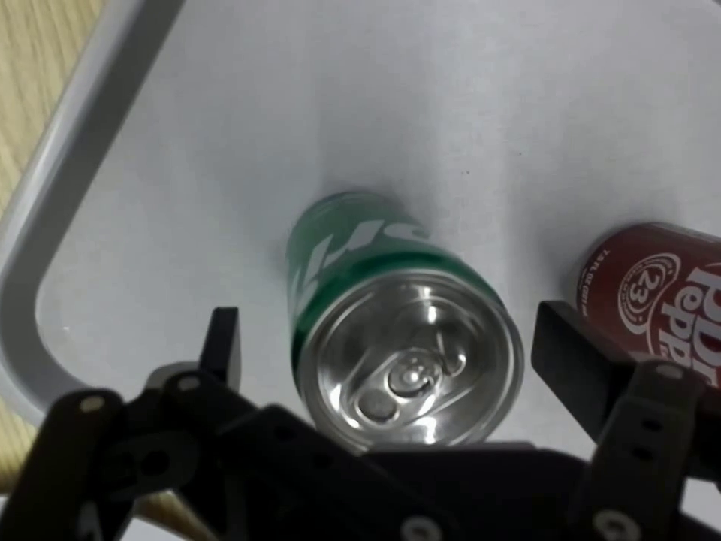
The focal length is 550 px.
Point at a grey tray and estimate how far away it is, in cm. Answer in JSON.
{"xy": [547, 117], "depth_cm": 22.0}
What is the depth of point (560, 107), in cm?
21.9
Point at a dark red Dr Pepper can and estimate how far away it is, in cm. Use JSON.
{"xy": [668, 284], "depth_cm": 18.2}
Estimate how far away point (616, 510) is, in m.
0.074
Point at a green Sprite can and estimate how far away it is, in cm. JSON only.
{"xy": [408, 348], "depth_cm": 13.8}
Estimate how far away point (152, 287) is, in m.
0.237
